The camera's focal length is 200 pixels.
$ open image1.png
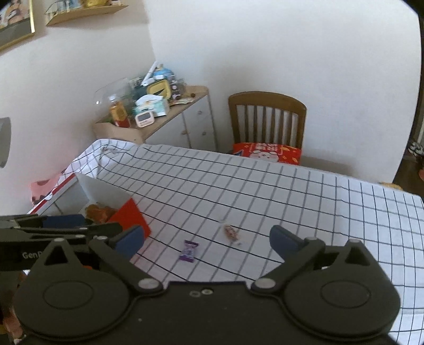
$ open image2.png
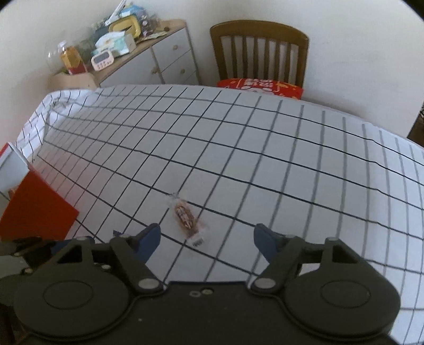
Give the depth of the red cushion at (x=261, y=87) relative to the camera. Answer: Approximately 24.4 in
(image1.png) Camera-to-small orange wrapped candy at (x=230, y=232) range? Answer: Approximately 14.7 in
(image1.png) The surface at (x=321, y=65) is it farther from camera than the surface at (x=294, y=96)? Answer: No
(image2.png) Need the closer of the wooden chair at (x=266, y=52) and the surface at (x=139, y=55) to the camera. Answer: The surface at (x=139, y=55)
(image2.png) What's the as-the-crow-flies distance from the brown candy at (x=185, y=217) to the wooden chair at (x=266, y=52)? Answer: Approximately 33.3 in
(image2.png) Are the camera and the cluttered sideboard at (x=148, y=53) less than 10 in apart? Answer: No
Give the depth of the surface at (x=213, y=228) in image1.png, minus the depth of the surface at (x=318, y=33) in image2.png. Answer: -6.1 in
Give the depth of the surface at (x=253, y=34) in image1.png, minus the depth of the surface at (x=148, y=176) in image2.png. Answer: 20.8 in
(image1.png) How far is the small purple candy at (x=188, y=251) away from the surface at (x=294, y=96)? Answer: Approximately 37.4 in
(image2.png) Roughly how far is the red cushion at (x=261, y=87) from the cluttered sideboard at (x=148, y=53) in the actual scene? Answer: Approximately 17.8 in
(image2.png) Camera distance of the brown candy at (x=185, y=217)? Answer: Approximately 8.0 in
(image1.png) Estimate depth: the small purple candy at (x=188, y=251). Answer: Approximately 13.9 in
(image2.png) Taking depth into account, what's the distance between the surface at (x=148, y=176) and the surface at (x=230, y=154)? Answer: Approximately 4.5 in
